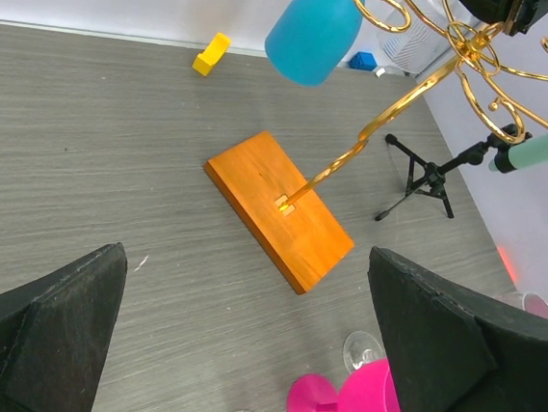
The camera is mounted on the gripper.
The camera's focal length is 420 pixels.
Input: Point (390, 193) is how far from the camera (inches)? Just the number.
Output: 28.7
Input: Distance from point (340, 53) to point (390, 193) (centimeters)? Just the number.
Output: 35.3
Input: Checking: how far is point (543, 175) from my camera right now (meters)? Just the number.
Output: 0.776
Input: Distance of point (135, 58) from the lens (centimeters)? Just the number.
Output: 57.8
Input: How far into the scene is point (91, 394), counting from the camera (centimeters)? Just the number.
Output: 11.7
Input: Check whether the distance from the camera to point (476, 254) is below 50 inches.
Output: yes
